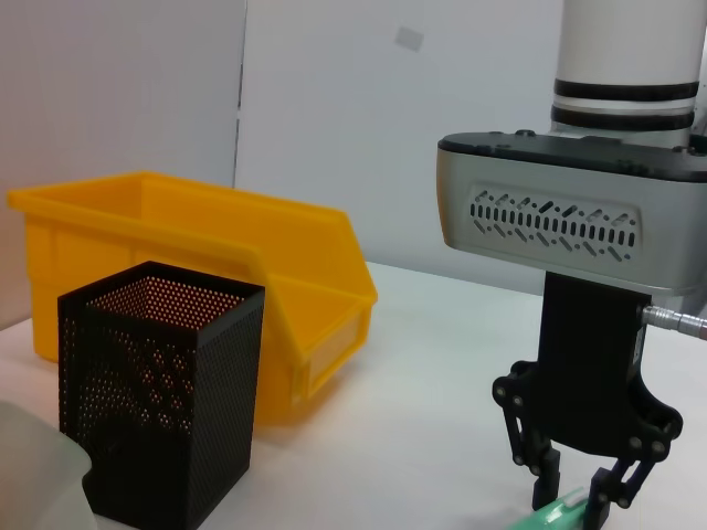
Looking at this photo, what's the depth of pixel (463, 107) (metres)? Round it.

0.78 m

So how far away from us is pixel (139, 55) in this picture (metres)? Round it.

0.63 m

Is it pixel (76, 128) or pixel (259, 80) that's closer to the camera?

pixel (76, 128)

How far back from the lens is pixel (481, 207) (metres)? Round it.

0.26 m

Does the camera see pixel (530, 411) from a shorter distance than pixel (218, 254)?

yes

